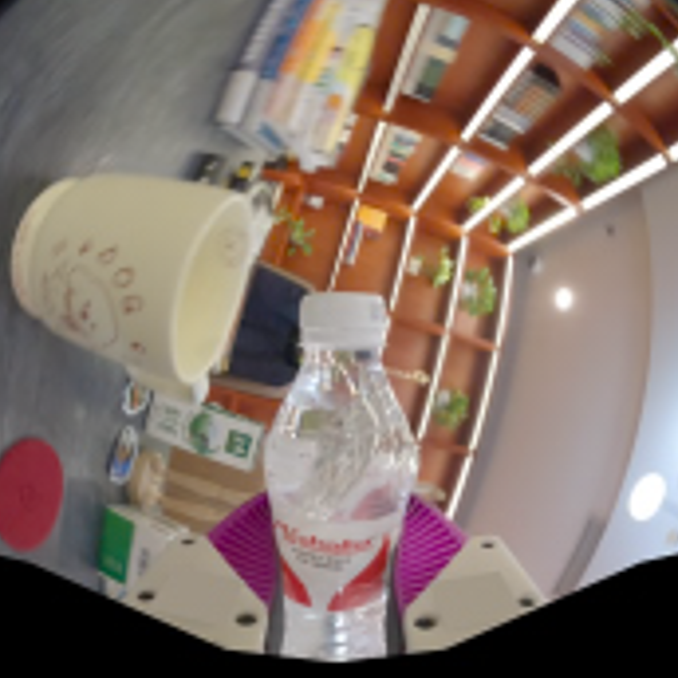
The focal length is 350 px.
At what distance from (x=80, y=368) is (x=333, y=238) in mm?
2390

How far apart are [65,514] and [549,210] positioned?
2.657m

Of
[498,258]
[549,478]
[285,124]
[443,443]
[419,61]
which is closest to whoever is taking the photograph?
[285,124]

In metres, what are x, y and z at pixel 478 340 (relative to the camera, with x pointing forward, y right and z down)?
(2.324, 0.997, 0.008)

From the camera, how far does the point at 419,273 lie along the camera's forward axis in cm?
246.5

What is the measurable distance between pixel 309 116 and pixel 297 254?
2144 millimetres

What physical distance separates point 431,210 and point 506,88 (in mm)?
1466

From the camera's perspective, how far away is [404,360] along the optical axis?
2.420 metres

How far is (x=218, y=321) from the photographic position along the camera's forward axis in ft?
0.586

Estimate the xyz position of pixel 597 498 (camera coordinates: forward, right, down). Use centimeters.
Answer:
(122.7, 132.7, 80.1)

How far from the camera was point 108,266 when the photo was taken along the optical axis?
98 mm

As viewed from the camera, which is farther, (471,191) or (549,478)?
(471,191)

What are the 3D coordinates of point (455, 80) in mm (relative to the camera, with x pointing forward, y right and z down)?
(1299, 592, -1321)

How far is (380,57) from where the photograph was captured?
1.257 metres

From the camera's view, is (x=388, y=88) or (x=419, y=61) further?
(x=388, y=88)

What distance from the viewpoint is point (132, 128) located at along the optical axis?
16.1 centimetres

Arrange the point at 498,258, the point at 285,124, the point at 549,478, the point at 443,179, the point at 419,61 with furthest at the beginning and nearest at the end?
the point at 498,258
the point at 443,179
the point at 549,478
the point at 419,61
the point at 285,124

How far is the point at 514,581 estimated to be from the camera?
6.4 cm

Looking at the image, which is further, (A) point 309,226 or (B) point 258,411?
(A) point 309,226

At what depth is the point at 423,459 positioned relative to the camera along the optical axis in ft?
7.820

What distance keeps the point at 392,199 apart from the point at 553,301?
1.371 metres

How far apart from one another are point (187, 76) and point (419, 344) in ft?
7.780

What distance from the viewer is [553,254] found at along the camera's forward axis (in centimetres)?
213.6
